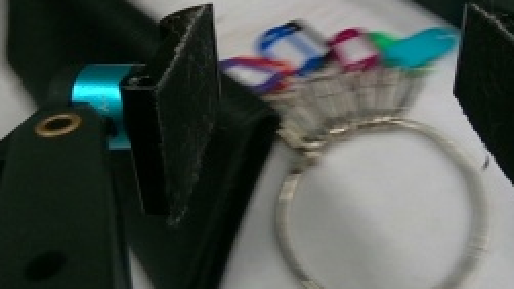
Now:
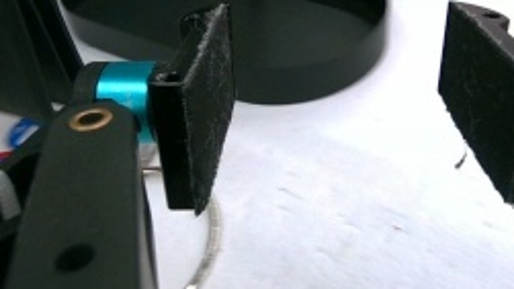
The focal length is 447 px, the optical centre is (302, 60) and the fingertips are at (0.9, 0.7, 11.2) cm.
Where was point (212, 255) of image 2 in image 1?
[479, 254]
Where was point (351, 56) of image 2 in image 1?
out of view
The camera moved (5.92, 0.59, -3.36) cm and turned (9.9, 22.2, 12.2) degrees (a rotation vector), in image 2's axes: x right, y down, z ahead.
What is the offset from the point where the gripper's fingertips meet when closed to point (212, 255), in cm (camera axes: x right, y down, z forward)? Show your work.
In image 1: (479, 254)
Lens distortion: small
With the camera's turn undone = (479, 254) rotated by (-9.9, -22.2, -12.2) degrees = (349, 306)
Shift in x = 349 − 212 = 137 px
Pixels from centre = 349 − 302 = 47 px
Depth = (focal length × move right − pixels from centre × move ahead) / shift = (447 × 5.92 − 47 × (-3.36)) / 137 = (2646.24 − (-157.92)) / 137 = 2804.16 / 137 = 20.5 cm
Right of the camera = (x − centre x) × depth / focal length = (212 − 302) × 20.5 / 447 = -4.1 cm
Down from the camera = (y − centre y) × depth / focal length = (255 − 60) × 20.5 / 447 = 8.9 cm
From the fingertips = (right, down, depth) − fingertips = (-4.1, 8.9, 20.5) − (0.9, 0.7, 11.2) = (-5.0, 8.2, 9.3) cm
Between the fingers? no
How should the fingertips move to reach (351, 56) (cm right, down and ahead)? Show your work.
In image 1: out of view, so can't triangulate
Depth by eye ≈ 27.8 cm
Right of the camera = (x − centre x) × depth / focal length = (351 − 302) × 27.8 / 447 = 3.0 cm
Down from the camera = (y − centre y) × depth / focal length = (56 − 60) × 27.8 / 447 = -0.2 cm
From the fingertips = (right, down, depth) − fingertips = (3.0, -0.2, 27.8) − (0.9, 0.7, 11.2) = (2.1, -0.9, 16.6) cm
Between the fingers? no
